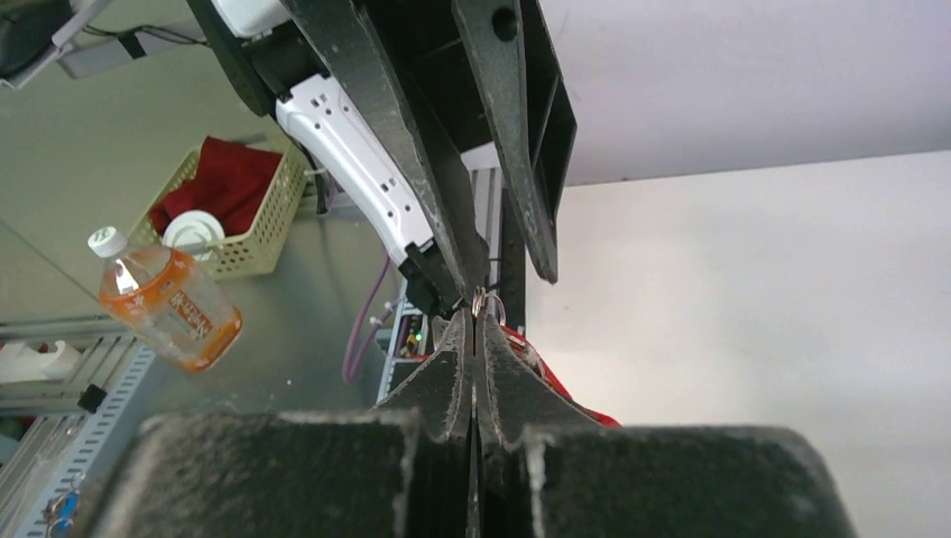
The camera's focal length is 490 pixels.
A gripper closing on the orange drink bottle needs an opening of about 10.5cm.
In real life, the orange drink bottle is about 17.3cm long.
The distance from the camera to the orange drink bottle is 53.5cm.
